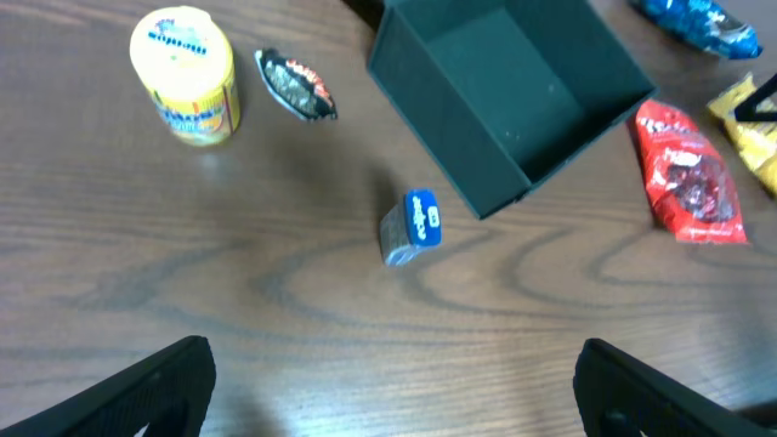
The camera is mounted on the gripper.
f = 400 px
Input: Please report the up or down distance, in the wrist camera image, between the gripper's pointing line and the black snack packet.
Output: Up by 23 mm
Input: Please report the up or down distance, in the wrist camera image, between the gripper's pointing line and the container located at x=179, y=44.
Output: Up by 63 mm
Input: Should the TCP slide left or right to align with the container located at x=179, y=44?
Output: Left
Input: how far do I still have to push forward to be even with the black snack packet
Output: 275 mm
Input: What distance separates the container located at x=179, y=44 from the camera?
Output: 230 mm
